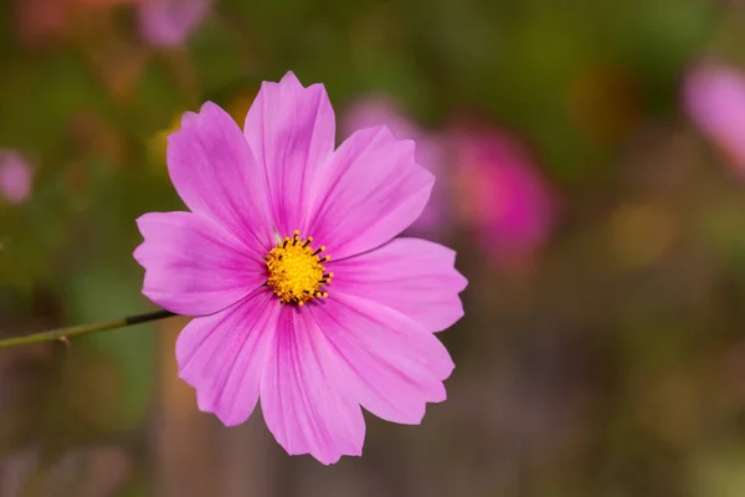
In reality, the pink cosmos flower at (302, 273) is 0.07 meters wide.
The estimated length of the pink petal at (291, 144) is 0.03 meters.
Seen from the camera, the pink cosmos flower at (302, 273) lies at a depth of 0.26 meters.
